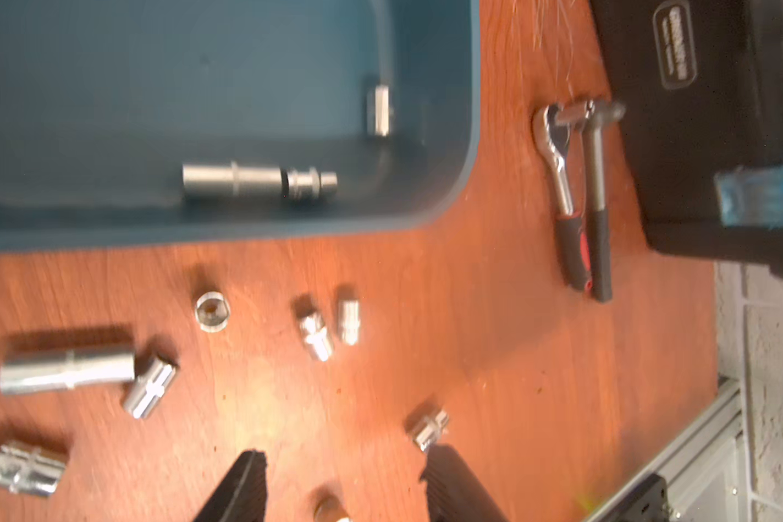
> Need the left-right offset of the shallow teal-blue plastic storage box located at x=458, y=54 wrt the fingertips.
It comes to 5.5 cm to the right.
> tcp to the shallow teal-blue plastic storage box located at x=458, y=54 along the approach axis, how far
Approximately 14.7 cm.
> In the wrist cam, what up/down offset separates the end effector's pointing axis from the shallow teal-blue plastic storage box located at x=458, y=54?
8.4 cm up in the tool frame.
